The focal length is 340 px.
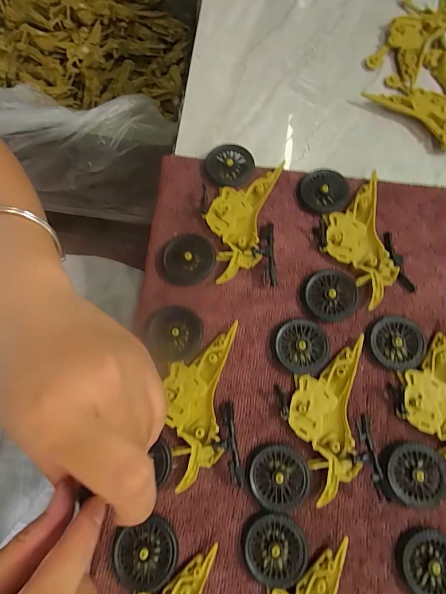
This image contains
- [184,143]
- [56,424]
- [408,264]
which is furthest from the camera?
[184,143]

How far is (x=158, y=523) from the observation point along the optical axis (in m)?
0.208

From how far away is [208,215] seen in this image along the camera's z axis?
0.255m

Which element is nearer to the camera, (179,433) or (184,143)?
(179,433)

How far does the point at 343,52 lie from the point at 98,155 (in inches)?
11.66

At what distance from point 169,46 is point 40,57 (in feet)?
0.736

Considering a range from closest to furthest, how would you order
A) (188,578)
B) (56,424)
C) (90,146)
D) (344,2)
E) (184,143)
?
(56,424) → (188,578) → (184,143) → (344,2) → (90,146)

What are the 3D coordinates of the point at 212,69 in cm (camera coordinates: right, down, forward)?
(-0.9, -20.0, 30.3)

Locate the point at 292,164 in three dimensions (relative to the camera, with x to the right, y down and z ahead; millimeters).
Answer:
(58, -110, 286)

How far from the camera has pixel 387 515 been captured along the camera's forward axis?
21.4 centimetres

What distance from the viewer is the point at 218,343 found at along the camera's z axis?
23.0 centimetres

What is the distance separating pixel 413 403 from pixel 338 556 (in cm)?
10.3

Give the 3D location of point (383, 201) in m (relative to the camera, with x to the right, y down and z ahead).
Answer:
(0.126, -0.075, 0.269)

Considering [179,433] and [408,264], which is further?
[408,264]

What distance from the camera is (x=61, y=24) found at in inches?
24.16

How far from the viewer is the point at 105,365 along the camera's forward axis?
0.136m

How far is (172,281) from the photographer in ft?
0.804

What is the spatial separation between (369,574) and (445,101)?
1.156ft

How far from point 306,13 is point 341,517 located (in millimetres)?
413

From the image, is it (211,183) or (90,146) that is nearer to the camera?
(211,183)

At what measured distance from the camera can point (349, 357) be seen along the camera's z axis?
0.751ft

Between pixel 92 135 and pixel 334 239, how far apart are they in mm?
315

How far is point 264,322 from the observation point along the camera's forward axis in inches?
9.60
